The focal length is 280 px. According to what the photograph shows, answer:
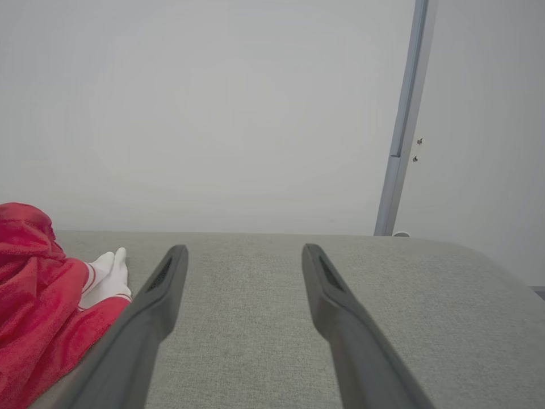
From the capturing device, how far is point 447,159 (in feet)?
2.091

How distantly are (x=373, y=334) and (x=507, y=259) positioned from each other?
2.834ft

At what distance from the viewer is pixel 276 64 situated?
0.514 meters

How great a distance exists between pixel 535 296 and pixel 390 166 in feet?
1.075

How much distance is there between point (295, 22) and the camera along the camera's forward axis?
49.1cm

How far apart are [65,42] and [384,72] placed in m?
0.590

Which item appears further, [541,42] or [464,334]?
[541,42]

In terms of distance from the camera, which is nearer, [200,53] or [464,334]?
[464,334]

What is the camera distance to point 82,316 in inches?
8.96

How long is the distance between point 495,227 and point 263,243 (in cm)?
59.0

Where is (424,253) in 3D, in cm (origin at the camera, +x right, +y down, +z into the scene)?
(22.3, 7.2, 44.5)

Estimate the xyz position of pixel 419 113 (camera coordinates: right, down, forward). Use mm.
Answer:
(291, -183, 598)

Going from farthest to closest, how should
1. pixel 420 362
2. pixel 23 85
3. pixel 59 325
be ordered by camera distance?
pixel 23 85 → pixel 420 362 → pixel 59 325

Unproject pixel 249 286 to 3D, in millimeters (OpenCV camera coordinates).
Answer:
(-28, 97, 334)

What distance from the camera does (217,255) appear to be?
39.3 centimetres

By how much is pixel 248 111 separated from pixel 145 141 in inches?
8.62

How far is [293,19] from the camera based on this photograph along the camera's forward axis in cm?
48.9

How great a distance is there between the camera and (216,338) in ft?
0.865

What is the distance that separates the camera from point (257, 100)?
0.534m

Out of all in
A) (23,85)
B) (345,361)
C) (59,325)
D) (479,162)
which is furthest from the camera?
(479,162)

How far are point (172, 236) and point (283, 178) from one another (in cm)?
25.9

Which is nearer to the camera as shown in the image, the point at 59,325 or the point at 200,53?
the point at 59,325

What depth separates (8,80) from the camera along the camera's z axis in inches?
18.88
